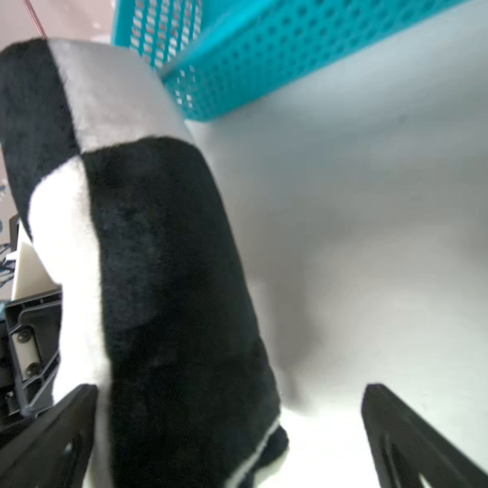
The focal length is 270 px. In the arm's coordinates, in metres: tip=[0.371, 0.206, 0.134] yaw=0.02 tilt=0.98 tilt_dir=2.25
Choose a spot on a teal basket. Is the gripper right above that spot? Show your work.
Teal basket: at (225, 49)
Going straight down, the gripper lands at: (353, 360)
Gap right in the image: about -0.042 m
Gap up in the image: about 0.204 m
Image right, in the arm's axes = (cos(yaw), sin(yaw)) = (cos(0.02), sin(0.02)) = (1.000, 0.020)
Image up, in the arm's axes = (-sin(yaw), cos(yaw)) = (-0.020, 1.000)
Move = gap right * image right + gap up * image up = -0.042 * (1.000, 0.020) + 0.204 * (-0.020, 1.000) = (-0.046, 0.203) m
Target = tip + move = (0.371, 0.206) + (-0.046, 0.203) = (0.325, 0.409) m
Distance to move = sqrt((-0.046)^2 + 0.203^2) = 0.208 m
Lined up (within 0.02 m)? 0.208 >= 0.02, so no
